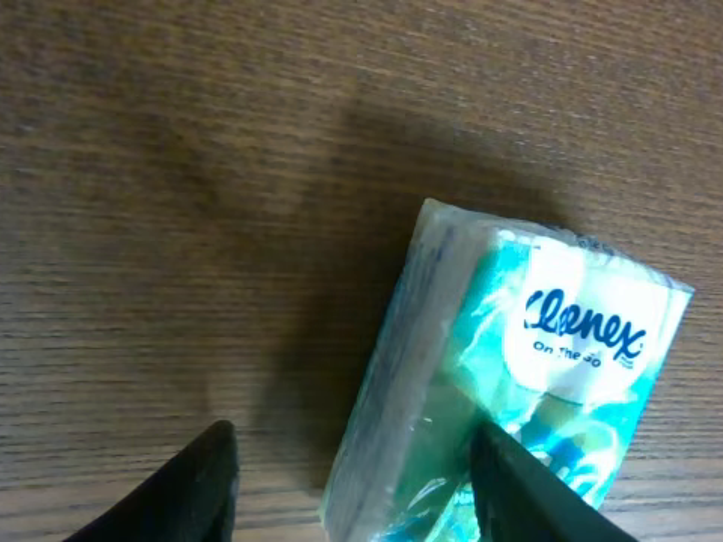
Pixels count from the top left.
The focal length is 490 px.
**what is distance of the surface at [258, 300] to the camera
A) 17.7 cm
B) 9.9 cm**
B)

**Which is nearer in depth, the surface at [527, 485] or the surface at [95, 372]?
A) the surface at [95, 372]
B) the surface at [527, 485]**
B)

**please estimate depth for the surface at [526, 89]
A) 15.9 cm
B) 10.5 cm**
B)

